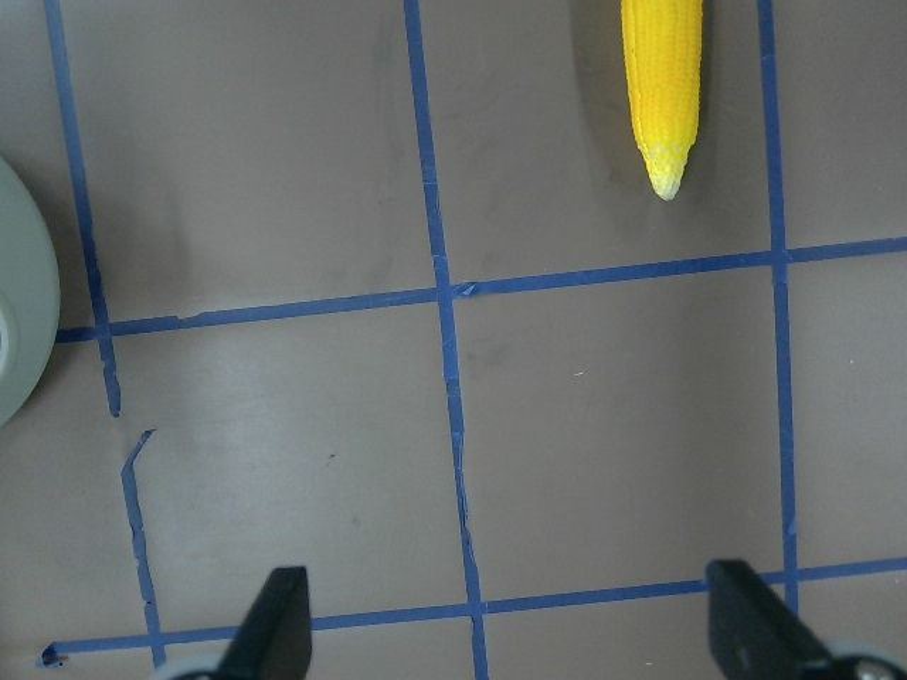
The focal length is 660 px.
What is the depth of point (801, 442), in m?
0.48
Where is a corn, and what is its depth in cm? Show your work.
Location: (662, 29)
Endpoints: (629, 99), (697, 99)
Size in pixels = 697 - 629 = 68 px
Physical size ≈ 4.1 cm
Depth = focal length · physical size / size in pixels = 660 · 4.1 / 68 = 39.8 cm
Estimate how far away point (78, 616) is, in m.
0.50
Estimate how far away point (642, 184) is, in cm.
45.3
